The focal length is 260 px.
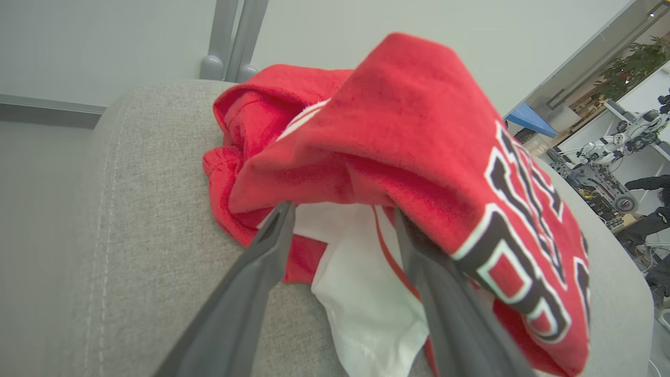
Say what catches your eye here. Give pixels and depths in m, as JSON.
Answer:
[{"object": "grey seat", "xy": [147, 236], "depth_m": 0.152}]

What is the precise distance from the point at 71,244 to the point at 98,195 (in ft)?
0.120

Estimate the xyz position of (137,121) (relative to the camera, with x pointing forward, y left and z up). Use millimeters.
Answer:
(208, 163, 55)

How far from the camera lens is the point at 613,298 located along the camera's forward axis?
36.1 cm

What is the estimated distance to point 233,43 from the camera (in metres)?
0.480

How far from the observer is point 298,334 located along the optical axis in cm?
14.1

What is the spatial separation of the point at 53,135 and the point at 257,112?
1.949 feet

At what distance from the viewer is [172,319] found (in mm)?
130

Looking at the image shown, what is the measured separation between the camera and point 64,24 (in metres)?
0.362

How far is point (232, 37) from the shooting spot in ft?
1.545

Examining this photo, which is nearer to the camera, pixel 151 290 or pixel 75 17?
pixel 151 290

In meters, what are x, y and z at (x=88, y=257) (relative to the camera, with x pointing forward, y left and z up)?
(0.151, 0.150, -0.042)

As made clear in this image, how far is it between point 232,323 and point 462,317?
56mm

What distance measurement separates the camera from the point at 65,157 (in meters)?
0.461

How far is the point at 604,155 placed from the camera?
172.8 cm

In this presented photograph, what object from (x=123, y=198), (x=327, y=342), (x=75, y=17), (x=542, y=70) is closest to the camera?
(x=327, y=342)

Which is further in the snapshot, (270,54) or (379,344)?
(270,54)

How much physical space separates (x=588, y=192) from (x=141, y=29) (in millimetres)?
2636
